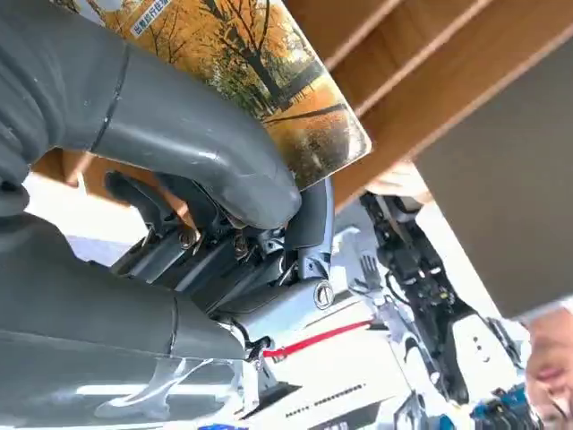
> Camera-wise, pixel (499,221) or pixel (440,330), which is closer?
pixel (499,221)
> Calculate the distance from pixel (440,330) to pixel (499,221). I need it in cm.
190
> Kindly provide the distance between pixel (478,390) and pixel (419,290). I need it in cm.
53
